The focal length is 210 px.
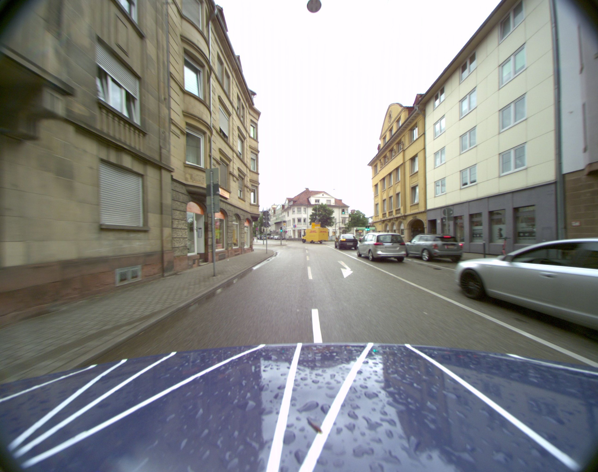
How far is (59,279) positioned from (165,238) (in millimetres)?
3533

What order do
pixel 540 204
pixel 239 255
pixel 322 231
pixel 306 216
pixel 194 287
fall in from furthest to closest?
pixel 306 216 → pixel 322 231 → pixel 239 255 → pixel 540 204 → pixel 194 287

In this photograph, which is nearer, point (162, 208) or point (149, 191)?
point (149, 191)

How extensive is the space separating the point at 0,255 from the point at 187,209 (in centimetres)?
653

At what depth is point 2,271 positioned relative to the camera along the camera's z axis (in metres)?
3.50

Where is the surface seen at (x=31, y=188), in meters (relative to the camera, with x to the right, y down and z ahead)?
(-4.99, -0.93, 3.90)

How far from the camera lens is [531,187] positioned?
10.7 m

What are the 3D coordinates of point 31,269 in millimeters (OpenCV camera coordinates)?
(-4978, 572, 3888)

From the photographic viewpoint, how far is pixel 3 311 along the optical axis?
3484 mm

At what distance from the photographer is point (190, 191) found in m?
9.31

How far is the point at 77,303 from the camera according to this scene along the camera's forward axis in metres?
4.84

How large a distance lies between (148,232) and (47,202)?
3006mm

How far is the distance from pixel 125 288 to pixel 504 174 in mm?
18952

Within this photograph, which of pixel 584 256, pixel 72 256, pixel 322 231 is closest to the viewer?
pixel 584 256

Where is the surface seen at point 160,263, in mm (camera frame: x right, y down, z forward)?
(-5025, 916, 7535)

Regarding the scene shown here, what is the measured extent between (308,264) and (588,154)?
1226 cm

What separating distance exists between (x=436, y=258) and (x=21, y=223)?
1419 centimetres

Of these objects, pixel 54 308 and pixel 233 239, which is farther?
pixel 233 239

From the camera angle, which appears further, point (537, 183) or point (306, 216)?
point (306, 216)

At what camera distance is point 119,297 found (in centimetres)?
573

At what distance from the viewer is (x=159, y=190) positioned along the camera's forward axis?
760 centimetres

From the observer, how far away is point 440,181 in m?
18.3

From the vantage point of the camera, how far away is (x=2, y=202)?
351 cm
